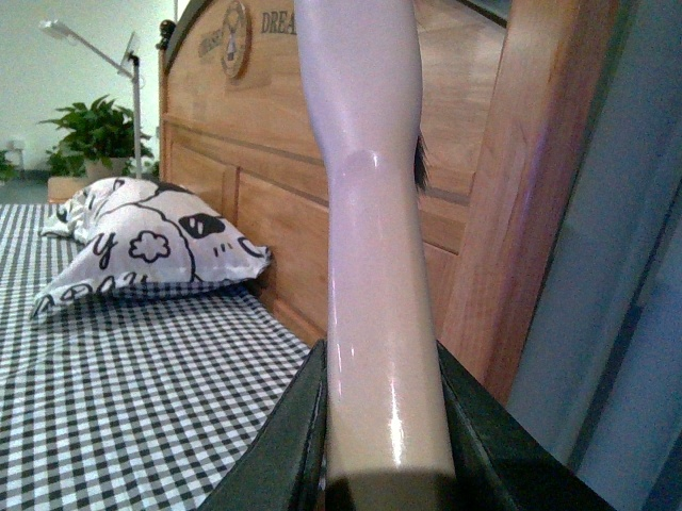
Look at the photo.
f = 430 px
farther of the surface at (x=139, y=429) and the pale pink brush handle at (x=372, y=214): the surface at (x=139, y=429)
the surface at (x=577, y=36)-to-surface at (x=260, y=290) depth gap: 0.545 metres
the surface at (x=69, y=378) distance from lens: 0.556 metres
camera proximity the surface at (x=517, y=479) vs the surface at (x=191, y=29): the surface at (x=517, y=479)
the surface at (x=555, y=228) depth: 0.371 metres
